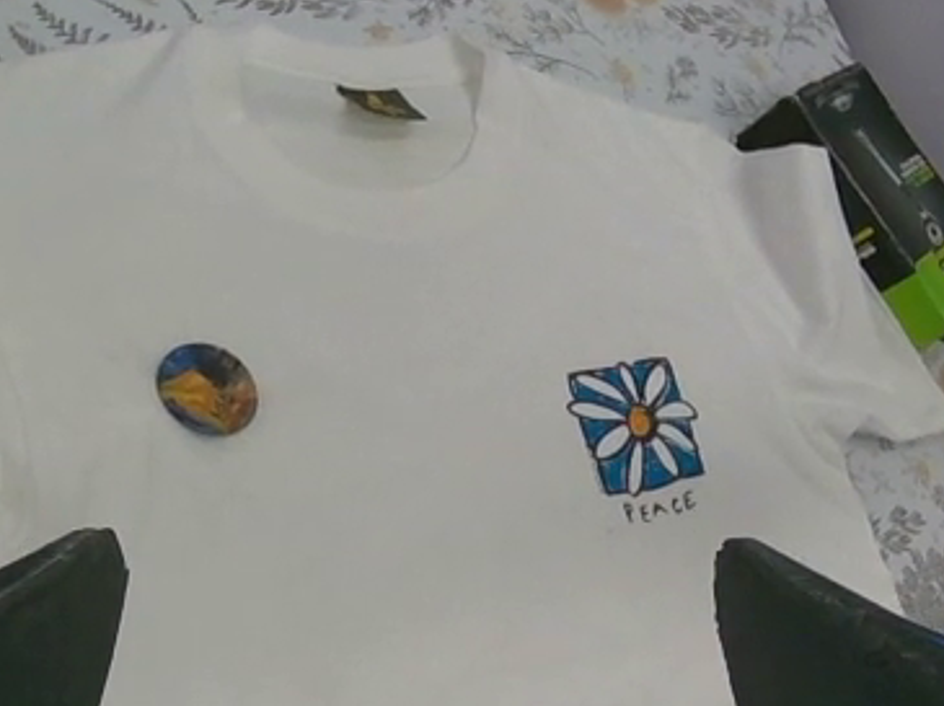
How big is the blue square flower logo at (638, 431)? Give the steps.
Physical span ≈ 7.0 cm
Opposite edges: (619, 365), (655, 489)
Apparent span = √((655 − 619)² + (489 − 365)²) = 129 px
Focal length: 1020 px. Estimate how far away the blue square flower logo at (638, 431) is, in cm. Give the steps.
Depth = focal length × physical span ÷ apparent span = 1020 × 7.0 ÷ 129 = 55.3 cm
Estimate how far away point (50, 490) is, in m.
0.385
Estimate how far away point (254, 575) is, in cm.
41.0
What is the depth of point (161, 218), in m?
0.451
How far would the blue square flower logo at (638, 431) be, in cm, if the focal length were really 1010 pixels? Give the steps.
Depth = focal length × physical span ÷ apparent span = 1010 × 7.0 ÷ 129 = 54.8 cm
